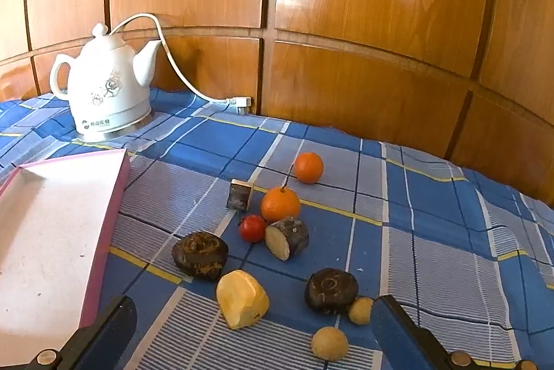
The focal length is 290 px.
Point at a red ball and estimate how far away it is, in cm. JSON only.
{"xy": [252, 225], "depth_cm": 26.8}
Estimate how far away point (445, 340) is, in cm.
19.4
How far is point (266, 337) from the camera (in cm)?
20.3
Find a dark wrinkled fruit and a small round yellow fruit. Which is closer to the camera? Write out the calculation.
Dark wrinkled fruit: at (200, 255), depth ≈ 23.1 cm
Small round yellow fruit: at (358, 312), depth ≈ 20.6 cm
Comparison: 20.6 < 23.1
Closer to the camera: small round yellow fruit
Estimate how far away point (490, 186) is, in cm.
39.5
